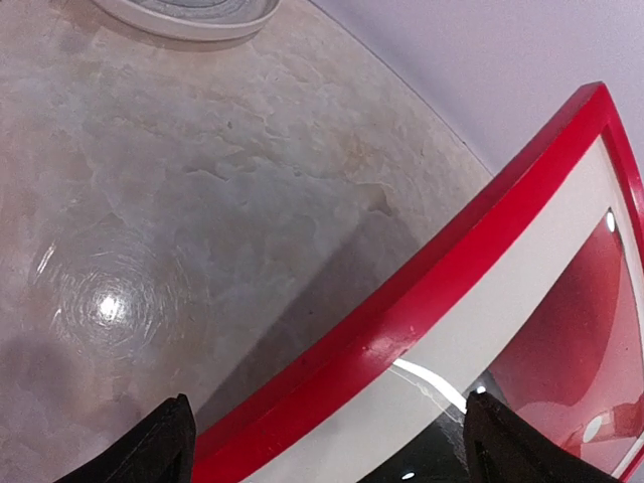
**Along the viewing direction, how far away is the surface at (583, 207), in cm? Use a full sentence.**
The camera is separated from the surface at (583, 207) by 15 cm.

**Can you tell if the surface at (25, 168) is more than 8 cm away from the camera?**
Yes.

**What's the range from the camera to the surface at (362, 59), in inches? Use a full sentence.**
The z-distance from the camera to the surface at (362, 59) is 14 in.

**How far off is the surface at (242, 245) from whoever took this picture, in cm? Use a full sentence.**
The range from the camera to the surface at (242, 245) is 20 cm.

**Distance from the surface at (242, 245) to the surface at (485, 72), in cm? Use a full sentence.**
The straight-line distance between the surface at (485, 72) and the surface at (242, 245) is 38 cm.

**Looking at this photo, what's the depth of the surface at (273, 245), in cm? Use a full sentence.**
Looking through the camera, the surface at (273, 245) is about 22 cm away.

